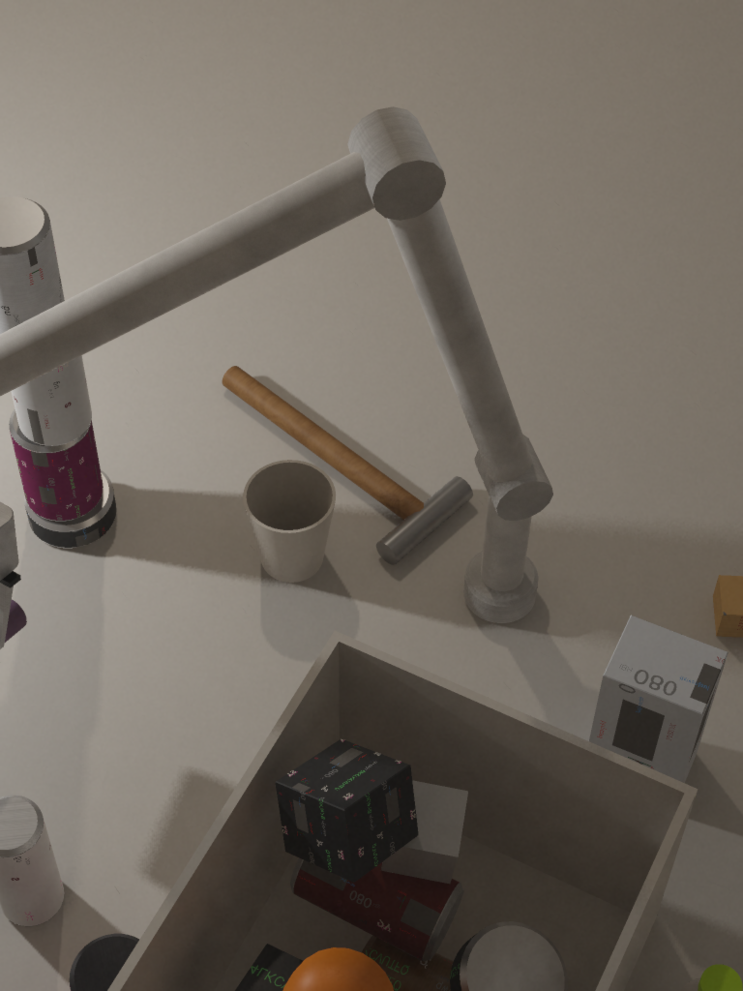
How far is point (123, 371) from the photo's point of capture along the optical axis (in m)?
1.824

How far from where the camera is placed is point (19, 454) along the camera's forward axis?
1.594 metres

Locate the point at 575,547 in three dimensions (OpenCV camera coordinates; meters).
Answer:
(0.196, 0.050, 1.690)

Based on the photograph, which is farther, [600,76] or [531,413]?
[600,76]

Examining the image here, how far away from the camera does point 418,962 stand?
1.357 meters

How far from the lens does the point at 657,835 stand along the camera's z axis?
52.92 inches

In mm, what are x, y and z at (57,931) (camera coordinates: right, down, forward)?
(-258, 358, 1444)

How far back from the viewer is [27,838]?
1348 mm

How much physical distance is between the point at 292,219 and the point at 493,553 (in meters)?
0.479

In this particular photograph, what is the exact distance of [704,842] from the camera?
1.500 metres

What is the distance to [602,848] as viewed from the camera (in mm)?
1399

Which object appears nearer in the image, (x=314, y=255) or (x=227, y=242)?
(x=227, y=242)

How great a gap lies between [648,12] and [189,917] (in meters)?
1.390

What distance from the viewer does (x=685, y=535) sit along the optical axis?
1700 mm

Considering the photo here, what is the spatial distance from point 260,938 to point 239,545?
40.3cm

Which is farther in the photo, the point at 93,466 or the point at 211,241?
the point at 93,466

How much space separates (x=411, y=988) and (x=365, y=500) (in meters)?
0.532
